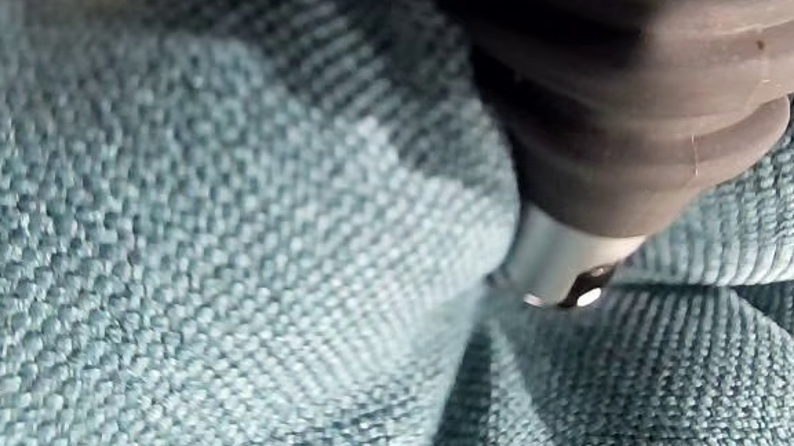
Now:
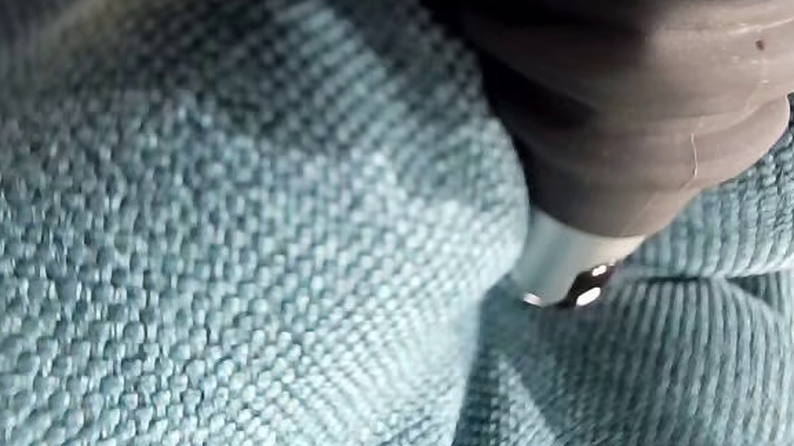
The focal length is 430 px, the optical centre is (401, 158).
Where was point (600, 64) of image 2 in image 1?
on the gripper
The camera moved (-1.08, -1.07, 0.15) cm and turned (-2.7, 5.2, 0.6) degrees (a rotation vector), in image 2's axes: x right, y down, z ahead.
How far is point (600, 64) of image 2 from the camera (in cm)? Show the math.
In image 1: it moves with the camera, so can't triangulate
Depth by eye ≈ 5.5 cm
